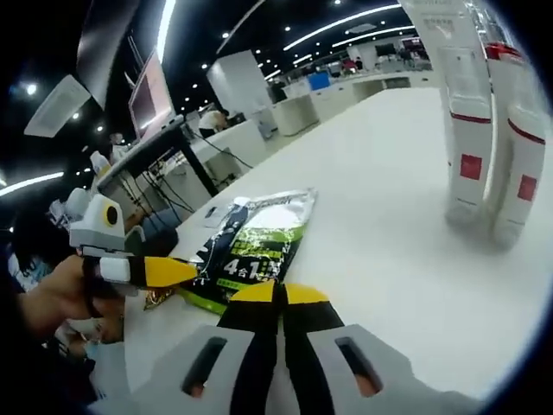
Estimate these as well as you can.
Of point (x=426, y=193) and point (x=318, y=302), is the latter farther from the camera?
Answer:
No
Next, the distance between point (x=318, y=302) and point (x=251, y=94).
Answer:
470.7 centimetres
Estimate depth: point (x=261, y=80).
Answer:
389.6 centimetres
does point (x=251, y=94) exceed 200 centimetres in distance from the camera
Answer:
Yes
